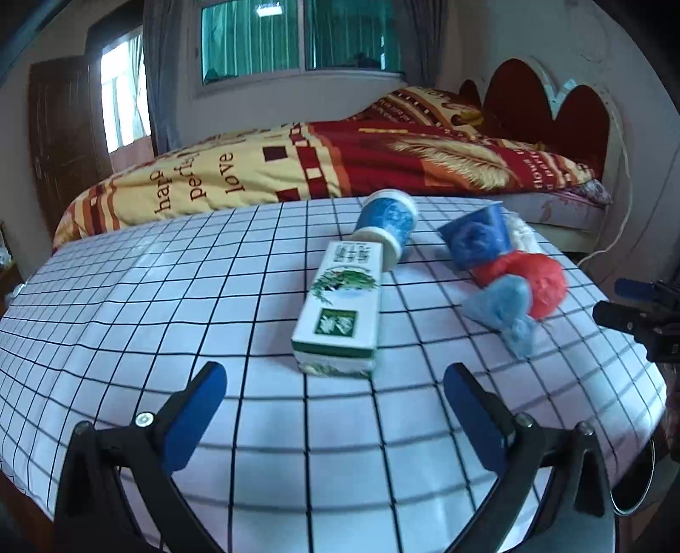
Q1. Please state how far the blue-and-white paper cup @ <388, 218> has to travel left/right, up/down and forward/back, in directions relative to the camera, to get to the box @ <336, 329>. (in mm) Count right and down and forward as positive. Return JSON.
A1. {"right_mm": -54, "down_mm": 98, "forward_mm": -90}

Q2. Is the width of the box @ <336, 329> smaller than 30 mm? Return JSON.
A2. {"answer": false}

